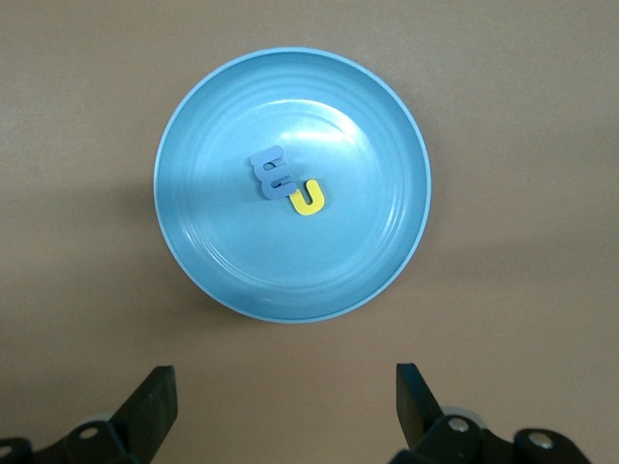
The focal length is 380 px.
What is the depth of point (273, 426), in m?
0.34
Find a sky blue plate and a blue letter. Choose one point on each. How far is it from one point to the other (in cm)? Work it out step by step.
Sky blue plate: pixel (377, 135), depth: about 27.4 cm
Blue letter: pixel (271, 174), depth: about 26.9 cm
Gap in the image plane: about 8.3 cm
Depth gap = 27.4 - 26.9 = 0.5 cm
Straight-line distance = sqrt(gap in the image plane^2 + depth gap^2) = sqrt(8.3^2 + 0.5^2) = 8.3 cm
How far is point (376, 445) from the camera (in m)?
0.35
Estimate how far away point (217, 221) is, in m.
0.29
